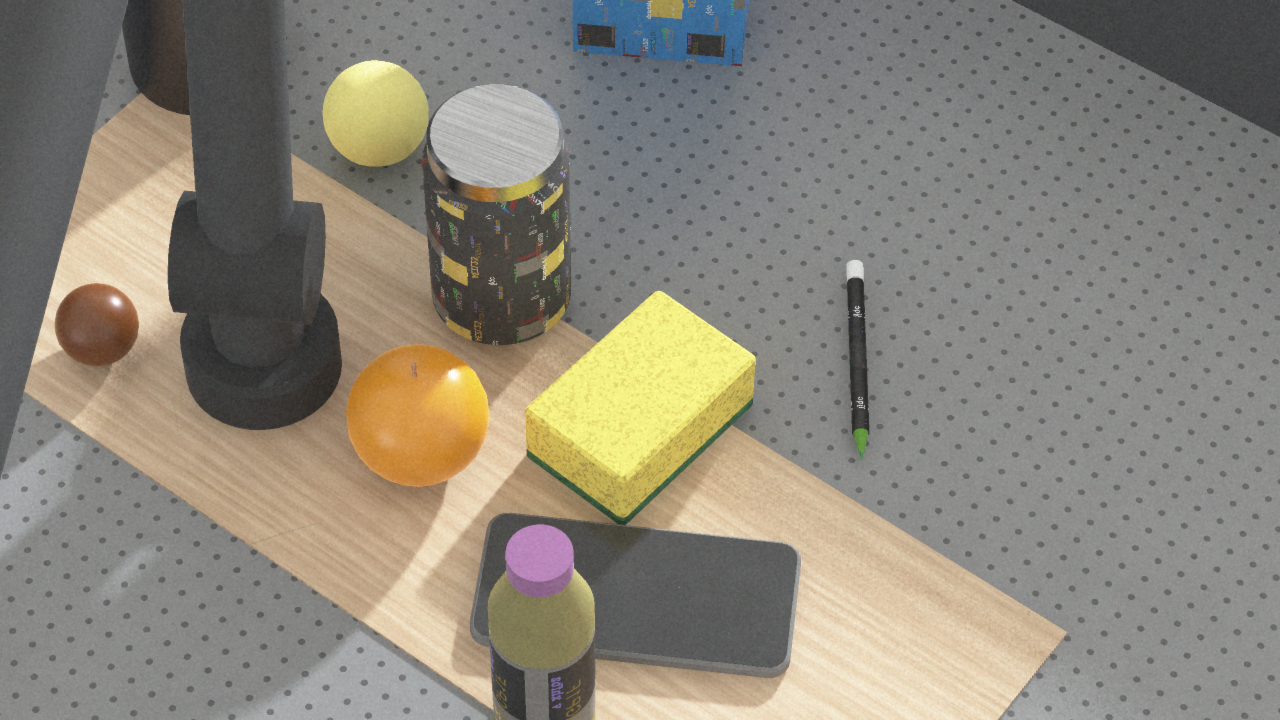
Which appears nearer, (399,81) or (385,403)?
(385,403)

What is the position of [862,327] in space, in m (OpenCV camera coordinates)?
(0.116, -0.017, 1.620)

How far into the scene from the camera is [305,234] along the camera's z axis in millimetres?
1503

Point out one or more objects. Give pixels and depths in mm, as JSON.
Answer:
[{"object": "sponge", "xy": [640, 407], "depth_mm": 1545}, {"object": "pen", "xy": [857, 354], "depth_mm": 1608}]

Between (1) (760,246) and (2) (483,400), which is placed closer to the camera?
(2) (483,400)

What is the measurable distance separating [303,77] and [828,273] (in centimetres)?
31.8

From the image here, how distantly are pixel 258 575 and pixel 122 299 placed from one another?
16.6 cm

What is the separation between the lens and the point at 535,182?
4.994 ft

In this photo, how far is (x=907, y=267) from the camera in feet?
5.428

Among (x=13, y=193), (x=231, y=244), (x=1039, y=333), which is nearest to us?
(x=13, y=193)

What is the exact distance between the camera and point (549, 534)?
137.6 centimetres

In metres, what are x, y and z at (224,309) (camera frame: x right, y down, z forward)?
(-0.203, -0.025, 1.519)

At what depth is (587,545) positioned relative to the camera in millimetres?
1535

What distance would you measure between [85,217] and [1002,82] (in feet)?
1.672

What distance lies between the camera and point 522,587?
4.490ft

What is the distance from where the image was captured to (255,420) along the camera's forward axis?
5.164 ft

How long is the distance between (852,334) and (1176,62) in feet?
1.187

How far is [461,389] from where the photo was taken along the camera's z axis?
1529 millimetres
